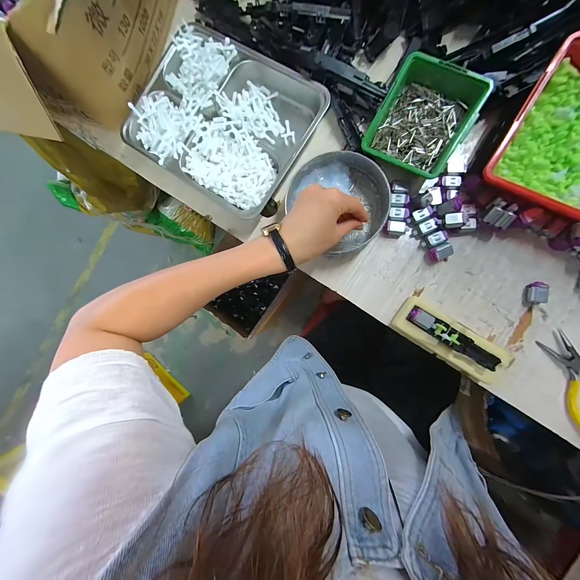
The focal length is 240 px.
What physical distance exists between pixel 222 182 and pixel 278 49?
0.739 feet

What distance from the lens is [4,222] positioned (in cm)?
130.7

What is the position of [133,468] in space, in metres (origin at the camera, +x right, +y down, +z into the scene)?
(-0.104, 0.119, 0.162)

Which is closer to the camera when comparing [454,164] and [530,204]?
[530,204]

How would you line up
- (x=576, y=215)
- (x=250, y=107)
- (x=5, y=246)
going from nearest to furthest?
(x=576, y=215)
(x=250, y=107)
(x=5, y=246)

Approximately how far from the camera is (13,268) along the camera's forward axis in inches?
54.25

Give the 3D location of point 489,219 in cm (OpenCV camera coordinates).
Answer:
(26.0, -9.2, 31.8)

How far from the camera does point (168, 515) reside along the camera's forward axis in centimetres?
14.2

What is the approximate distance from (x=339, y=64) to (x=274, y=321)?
917 millimetres

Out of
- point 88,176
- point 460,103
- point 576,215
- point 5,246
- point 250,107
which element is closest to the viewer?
point 576,215

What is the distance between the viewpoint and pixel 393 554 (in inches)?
6.80

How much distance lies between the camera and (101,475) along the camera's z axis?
14.6 cm

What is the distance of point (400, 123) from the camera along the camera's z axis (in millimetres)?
335

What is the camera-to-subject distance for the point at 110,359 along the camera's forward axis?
214mm

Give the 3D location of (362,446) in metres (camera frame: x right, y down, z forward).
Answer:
(0.068, 0.146, 0.228)

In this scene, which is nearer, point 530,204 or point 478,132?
point 530,204

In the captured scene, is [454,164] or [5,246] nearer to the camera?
[454,164]

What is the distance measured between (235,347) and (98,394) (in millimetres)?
969

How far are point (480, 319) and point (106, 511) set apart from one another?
422 mm

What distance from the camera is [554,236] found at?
321 millimetres

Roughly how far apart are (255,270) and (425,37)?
1.417ft

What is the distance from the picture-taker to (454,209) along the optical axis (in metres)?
0.32

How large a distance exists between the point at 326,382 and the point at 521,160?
1.248 ft
